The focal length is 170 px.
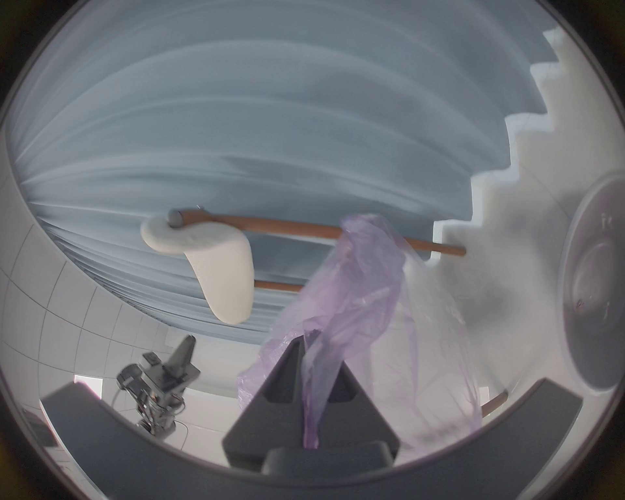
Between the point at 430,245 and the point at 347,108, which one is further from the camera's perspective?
the point at 430,245

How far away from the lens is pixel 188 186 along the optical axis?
37.0 cm

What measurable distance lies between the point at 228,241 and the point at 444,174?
0.467 metres

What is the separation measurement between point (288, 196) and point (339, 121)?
8.11 inches

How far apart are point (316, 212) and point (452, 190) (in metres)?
0.343

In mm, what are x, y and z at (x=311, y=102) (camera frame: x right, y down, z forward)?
(-2, -267, 244)

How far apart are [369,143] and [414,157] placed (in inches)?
4.08

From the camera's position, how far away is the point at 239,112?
0.756ft

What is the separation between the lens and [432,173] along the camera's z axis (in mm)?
297

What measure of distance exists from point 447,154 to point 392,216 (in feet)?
0.709

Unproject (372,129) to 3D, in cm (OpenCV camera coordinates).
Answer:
(11.4, -22.9, 26.8)

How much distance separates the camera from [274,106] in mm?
237

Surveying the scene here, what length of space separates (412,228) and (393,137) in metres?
0.280

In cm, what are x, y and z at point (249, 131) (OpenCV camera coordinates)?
(-10.8, -20.6, 24.5)

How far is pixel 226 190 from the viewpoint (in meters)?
0.388

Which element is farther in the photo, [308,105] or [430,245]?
[430,245]

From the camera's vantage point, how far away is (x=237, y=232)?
0.281 metres

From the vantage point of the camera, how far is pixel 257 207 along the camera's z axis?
408mm

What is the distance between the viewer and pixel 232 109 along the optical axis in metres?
0.227

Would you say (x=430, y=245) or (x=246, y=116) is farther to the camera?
(x=430, y=245)

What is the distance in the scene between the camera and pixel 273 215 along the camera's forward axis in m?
0.413
